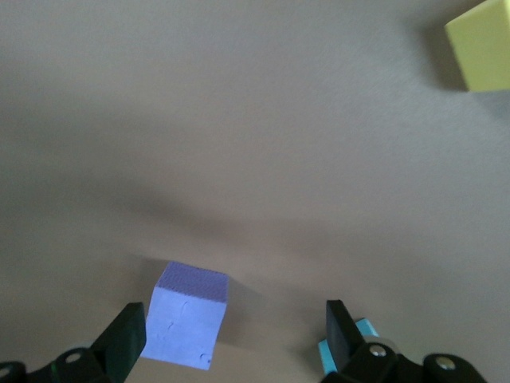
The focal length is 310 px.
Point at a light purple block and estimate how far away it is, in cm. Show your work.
Pixel: (190, 295)
Endpoints: (174, 362), (197, 268)
Size in the image = √((197 − 174)² + (362 − 268)²) = 97 px
Actual size ≈ 7.7 cm
Depth = focal length × actual size ÷ size in the image = 310 × 7.7 ÷ 97 = 24.6 cm
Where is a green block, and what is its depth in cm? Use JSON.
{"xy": [479, 33], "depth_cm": 20.9}
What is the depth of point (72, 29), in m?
0.242
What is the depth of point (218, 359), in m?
0.330
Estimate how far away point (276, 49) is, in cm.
24.6
